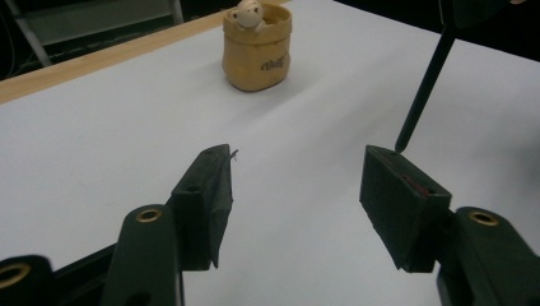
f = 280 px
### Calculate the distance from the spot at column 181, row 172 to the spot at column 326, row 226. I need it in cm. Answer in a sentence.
In the real scene, the spot at column 181, row 172 and the spot at column 326, row 226 are separated by 13.5 cm, point to point.

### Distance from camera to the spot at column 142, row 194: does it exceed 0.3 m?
No

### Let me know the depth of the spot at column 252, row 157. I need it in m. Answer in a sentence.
The range from the camera to the spot at column 252, row 157 is 0.266 m.

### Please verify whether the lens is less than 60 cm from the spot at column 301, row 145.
Yes

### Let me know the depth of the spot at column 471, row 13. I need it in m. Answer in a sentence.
The camera is separated from the spot at column 471, row 13 by 0.132 m.

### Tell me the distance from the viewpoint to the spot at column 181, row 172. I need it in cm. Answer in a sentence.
The spot at column 181, row 172 is at a depth of 25.0 cm.

